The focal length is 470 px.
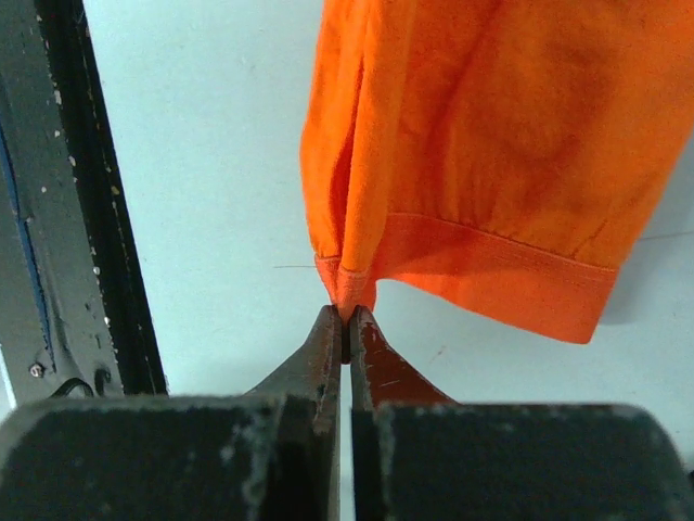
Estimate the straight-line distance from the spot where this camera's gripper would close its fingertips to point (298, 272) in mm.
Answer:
86

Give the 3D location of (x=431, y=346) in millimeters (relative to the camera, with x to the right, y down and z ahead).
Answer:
(38, 39, 210)

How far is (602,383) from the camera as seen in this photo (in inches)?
7.22

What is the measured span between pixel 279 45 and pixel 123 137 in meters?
0.11

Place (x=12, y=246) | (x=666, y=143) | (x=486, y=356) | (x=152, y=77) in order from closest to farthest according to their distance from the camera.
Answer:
(x=666, y=143) → (x=486, y=356) → (x=152, y=77) → (x=12, y=246)

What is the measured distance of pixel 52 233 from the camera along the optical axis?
29.6 cm

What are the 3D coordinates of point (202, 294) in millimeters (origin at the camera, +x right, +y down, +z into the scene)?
(-80, 19, 259)

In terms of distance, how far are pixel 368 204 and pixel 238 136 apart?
4.82 inches

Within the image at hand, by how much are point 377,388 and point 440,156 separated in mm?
121

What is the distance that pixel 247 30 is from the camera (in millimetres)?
214

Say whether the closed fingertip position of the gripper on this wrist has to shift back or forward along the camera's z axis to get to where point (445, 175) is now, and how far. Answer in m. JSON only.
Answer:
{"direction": "forward", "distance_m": 0.033}

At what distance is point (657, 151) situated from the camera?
6.02 inches

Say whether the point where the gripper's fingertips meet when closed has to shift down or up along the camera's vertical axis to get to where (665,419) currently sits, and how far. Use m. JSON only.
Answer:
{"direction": "down", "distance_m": 0.043}

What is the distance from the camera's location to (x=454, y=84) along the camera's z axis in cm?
17.4

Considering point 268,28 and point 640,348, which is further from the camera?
point 268,28

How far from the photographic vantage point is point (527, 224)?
0.573 feet

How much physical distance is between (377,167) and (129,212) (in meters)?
0.19

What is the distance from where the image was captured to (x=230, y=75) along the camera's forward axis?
223 mm

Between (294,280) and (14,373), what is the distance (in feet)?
0.83

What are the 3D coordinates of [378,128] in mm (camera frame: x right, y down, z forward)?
(9, -36, 127)

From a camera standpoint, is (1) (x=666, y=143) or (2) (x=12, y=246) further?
(2) (x=12, y=246)

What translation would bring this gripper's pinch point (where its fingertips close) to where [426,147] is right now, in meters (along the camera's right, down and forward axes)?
(0.031, -0.062, 0.033)

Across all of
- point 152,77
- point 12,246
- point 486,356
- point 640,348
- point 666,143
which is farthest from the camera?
point 12,246

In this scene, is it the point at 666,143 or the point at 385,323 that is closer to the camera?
the point at 666,143

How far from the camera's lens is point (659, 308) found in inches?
6.69

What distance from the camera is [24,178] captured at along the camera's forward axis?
29.6 centimetres
